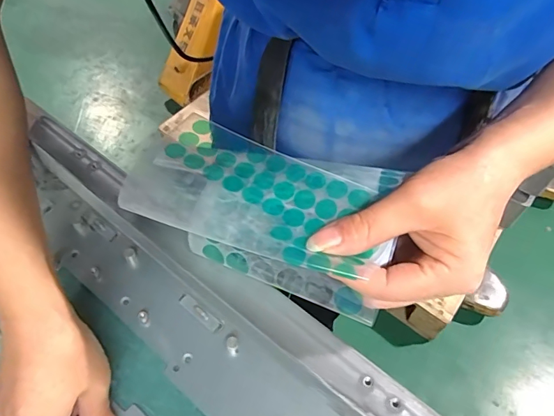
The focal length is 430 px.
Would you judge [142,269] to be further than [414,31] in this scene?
Yes

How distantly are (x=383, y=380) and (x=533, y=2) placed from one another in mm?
208

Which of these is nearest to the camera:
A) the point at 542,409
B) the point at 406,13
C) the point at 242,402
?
the point at 406,13

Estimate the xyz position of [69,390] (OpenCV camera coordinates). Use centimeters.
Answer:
(-12.2, 10.7, 25.4)

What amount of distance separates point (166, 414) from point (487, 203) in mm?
258

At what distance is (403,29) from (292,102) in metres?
0.156

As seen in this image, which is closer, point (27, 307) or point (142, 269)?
point (27, 307)

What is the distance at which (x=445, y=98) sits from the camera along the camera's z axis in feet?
1.179

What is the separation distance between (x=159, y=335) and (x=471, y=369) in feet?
3.321

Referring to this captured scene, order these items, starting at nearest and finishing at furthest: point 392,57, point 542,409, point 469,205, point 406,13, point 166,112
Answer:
1. point 469,205
2. point 406,13
3. point 392,57
4. point 542,409
5. point 166,112

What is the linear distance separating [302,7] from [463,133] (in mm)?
206

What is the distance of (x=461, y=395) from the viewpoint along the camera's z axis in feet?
3.480

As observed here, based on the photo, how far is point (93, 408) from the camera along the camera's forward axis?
0.277 metres

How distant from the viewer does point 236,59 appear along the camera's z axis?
0.418 m

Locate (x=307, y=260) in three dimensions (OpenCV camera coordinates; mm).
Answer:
(15, 25, 208)

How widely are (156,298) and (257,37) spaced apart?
245 mm

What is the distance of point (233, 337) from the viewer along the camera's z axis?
13.24 inches

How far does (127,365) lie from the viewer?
330mm

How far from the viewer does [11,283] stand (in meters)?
0.248

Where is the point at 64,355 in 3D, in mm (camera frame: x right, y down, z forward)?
(-125, 87, 254)

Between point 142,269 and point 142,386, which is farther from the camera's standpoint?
point 142,269

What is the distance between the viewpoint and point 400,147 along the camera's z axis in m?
0.386

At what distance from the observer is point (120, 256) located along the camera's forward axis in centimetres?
38.3
